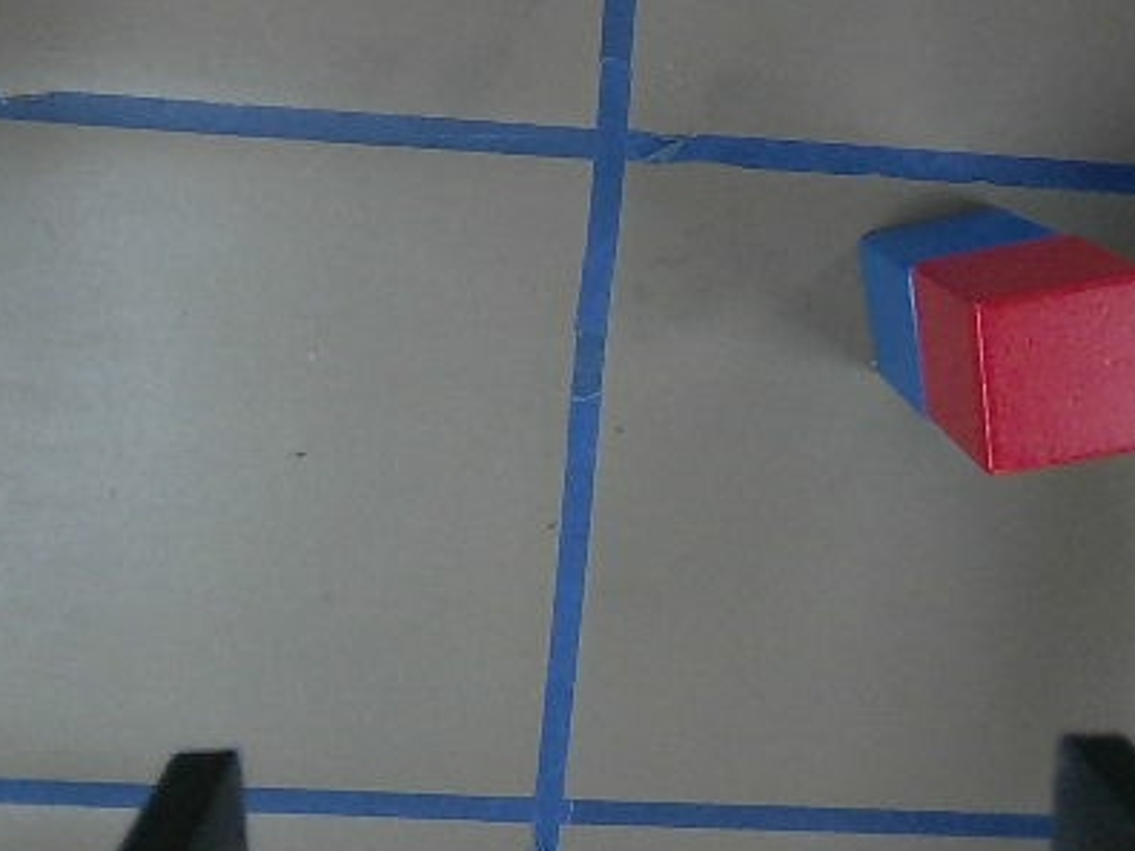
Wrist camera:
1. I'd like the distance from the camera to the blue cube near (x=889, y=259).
40.4 centimetres
